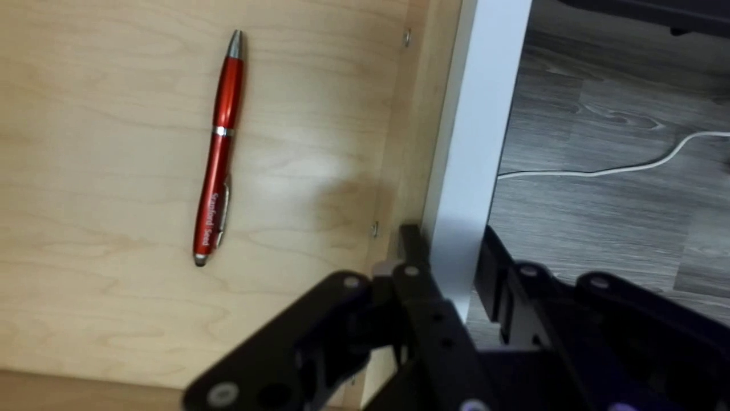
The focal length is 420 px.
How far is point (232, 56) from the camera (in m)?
0.230
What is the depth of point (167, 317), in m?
0.259
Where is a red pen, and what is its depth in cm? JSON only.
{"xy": [217, 184], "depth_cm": 24.0}
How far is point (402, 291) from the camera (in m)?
0.116
